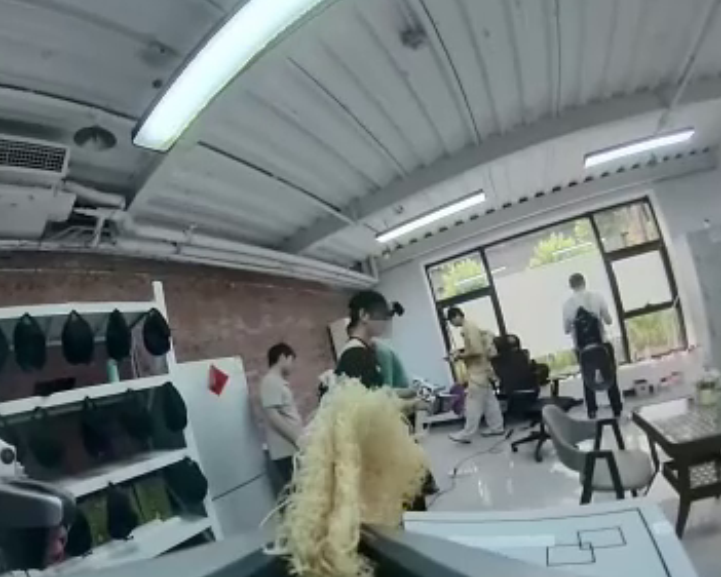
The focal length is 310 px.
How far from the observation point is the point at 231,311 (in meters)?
2.826

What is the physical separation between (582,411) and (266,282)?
381.9cm

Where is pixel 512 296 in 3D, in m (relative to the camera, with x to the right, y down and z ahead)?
(2.234, 0.052, 4.446)

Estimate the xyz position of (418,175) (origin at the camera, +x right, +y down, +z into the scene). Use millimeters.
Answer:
(552, -1095, 3040)

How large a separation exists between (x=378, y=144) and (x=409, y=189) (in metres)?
0.639

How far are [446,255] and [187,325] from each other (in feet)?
12.599

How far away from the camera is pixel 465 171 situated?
9.242 ft

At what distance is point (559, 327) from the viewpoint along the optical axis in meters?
4.024

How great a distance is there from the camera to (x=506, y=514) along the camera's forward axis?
626 mm

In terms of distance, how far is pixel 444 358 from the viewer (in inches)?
171.48

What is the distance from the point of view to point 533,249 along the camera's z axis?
437.4 cm

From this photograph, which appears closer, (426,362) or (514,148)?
(514,148)

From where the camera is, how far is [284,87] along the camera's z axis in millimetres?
1798

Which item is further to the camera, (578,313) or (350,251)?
(350,251)

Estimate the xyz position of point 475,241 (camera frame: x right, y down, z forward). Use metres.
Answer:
(1.731, -0.751, 4.728)

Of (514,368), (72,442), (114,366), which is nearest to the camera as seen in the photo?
(72,442)

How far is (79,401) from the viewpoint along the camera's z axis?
102.8 cm

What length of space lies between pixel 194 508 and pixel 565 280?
4.938 meters

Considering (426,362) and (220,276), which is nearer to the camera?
(220,276)

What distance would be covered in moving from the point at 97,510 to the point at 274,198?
2732mm

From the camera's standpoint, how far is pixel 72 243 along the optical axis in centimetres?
164.0

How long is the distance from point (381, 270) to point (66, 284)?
13.773ft

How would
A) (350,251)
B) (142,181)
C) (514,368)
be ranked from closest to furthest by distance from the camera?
1. (142,181)
2. (514,368)
3. (350,251)
